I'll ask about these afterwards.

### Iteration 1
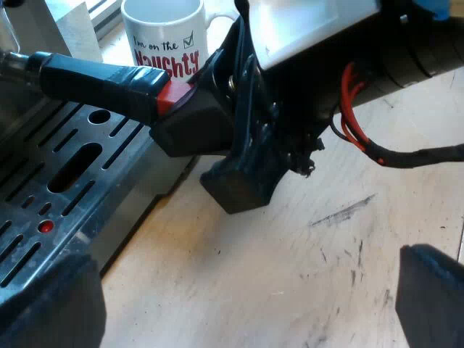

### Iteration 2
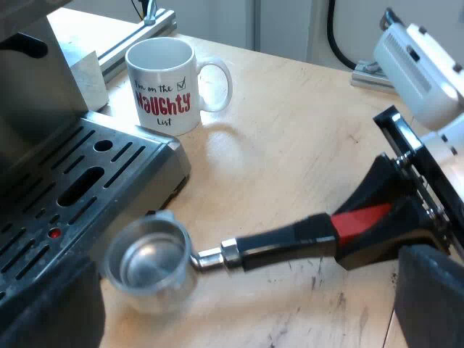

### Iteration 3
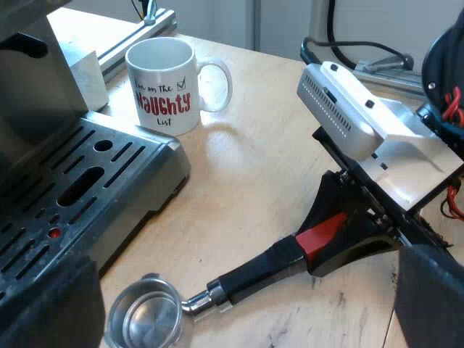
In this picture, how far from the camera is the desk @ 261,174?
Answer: 506 mm
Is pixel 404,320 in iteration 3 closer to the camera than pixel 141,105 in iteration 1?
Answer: yes
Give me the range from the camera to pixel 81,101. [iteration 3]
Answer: 496 mm
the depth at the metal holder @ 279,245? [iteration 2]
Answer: 309 mm
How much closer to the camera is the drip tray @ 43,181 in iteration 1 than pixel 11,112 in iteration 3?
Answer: 77 mm
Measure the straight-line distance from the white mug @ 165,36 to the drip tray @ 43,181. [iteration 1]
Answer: 180 mm
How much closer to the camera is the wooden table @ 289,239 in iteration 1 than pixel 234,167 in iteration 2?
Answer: 148 mm
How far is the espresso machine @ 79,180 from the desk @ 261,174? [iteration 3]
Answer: 197 mm
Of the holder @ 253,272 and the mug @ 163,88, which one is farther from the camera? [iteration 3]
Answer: the mug
